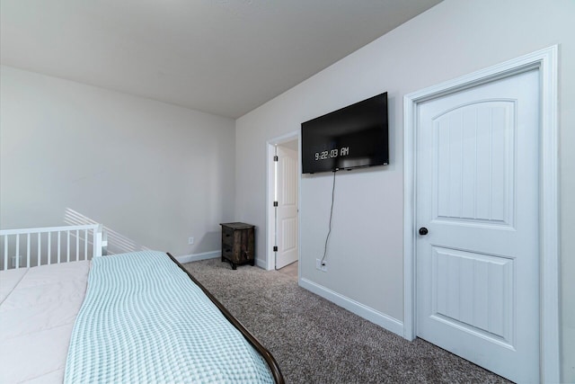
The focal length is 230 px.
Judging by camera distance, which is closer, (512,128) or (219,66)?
(512,128)

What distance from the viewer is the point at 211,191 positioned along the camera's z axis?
4.08 metres

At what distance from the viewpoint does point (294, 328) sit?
78.9 inches

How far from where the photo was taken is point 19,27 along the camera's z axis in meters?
1.94

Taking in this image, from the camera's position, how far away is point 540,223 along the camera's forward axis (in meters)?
1.33

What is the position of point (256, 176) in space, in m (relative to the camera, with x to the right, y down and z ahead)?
(-0.51, -0.25, 3.78)

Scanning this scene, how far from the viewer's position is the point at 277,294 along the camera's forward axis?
268 centimetres

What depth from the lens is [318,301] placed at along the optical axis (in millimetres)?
2510

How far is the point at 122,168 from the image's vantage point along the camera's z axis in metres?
3.29

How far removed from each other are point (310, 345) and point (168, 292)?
115 cm

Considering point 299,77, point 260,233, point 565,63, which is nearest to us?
point 565,63

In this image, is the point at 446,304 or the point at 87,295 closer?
the point at 87,295

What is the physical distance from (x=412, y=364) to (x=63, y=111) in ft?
14.6

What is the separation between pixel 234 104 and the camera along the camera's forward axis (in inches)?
143

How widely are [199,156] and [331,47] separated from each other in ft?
8.88

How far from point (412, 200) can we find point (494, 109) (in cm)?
78

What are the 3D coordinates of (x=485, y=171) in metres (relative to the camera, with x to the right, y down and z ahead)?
(1.32, -0.14, 1.55)

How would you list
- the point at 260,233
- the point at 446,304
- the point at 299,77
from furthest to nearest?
the point at 260,233, the point at 299,77, the point at 446,304

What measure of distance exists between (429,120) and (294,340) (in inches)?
80.2

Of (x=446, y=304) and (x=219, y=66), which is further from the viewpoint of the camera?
(x=219, y=66)

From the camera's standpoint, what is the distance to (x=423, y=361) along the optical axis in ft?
5.34

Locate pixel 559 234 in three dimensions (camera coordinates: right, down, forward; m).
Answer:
(1.46, 0.23, 1.25)

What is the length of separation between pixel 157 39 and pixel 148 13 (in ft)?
1.00
